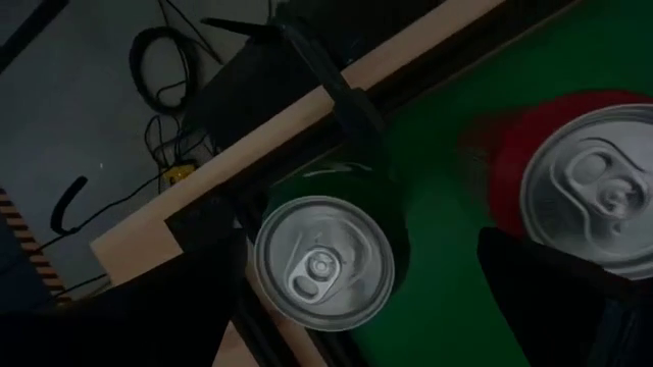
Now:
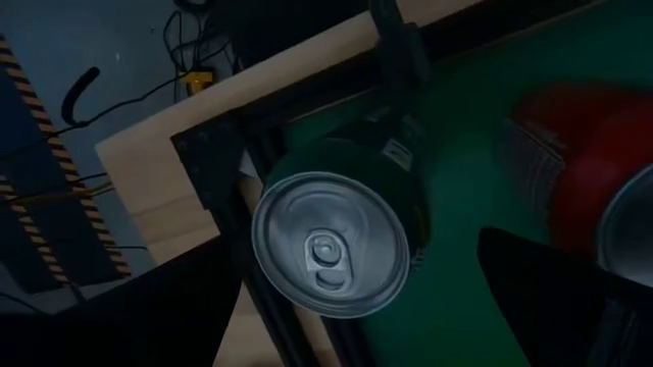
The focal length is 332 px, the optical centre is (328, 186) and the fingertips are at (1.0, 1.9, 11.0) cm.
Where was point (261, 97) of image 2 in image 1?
[244, 168]
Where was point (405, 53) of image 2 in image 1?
[357, 111]
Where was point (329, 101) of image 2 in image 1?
[303, 162]
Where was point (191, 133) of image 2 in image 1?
[183, 212]
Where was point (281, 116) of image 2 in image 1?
[263, 182]
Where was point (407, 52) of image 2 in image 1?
[359, 110]
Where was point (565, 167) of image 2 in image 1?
[489, 169]
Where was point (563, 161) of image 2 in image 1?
[487, 165]
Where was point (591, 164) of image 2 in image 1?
[506, 161]
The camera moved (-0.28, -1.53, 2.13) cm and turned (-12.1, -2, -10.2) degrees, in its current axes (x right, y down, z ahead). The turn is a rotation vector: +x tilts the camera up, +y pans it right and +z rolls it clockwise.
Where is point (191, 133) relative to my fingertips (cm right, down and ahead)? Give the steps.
Match in image 1: (183, 212)
Lens distortion: small
Corrected for the turn = (183, 212) rotated by (12.1, 2, 10.2) degrees = (199, 117)
Parallax in y = 117 − 133 = -16 px
Pixels from centre = 117 − 186 = -69 px
Depth = (focal length × move down − pixels from centre × move ahead) ÷ parallax = (332 × (-1.53) − (-69) × 2.13) ÷ (-16) = (-507.96 − (-146.97)) ÷ (-16) = -360.99 ÷ (-16) = 22.6 cm
Right of the camera = (x − centre x) × depth ÷ focal length = (191 − 328) × 22.6 ÷ 332 = -9.3 cm
Down from the camera = (y − centre y) × depth ÷ focal length = (133 − 186) × 22.6 ÷ 332 = -3.6 cm
From the fingertips = (right, down, depth) − fingertips = (-9.3, -3.6, 22.6) − (1.0, 1.9, 11.0) = (-10.3, -5.5, 11.6) cm
Between the fingers? no
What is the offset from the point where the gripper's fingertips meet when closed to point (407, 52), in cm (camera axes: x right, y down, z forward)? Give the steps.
Match in image 1: (359, 110)
Lens distortion: small, but the shift is too small to rely on once the turn is undone
Depth ≈ 16.4 cm
Right of the camera = (x − centre x) × depth ÷ focal length = (407 − 328) × 16.4 ÷ 332 = 3.9 cm
Down from the camera = (y − centre y) × depth ÷ focal length = (52 − 186) × 16.4 ÷ 332 = -6.6 cm
From the fingertips = (right, down, depth) − fingertips = (3.9, -6.6, 16.4) − (1.0, 1.9, 11.0) = (2.9, -8.5, 5.4) cm
Between the fingers? no
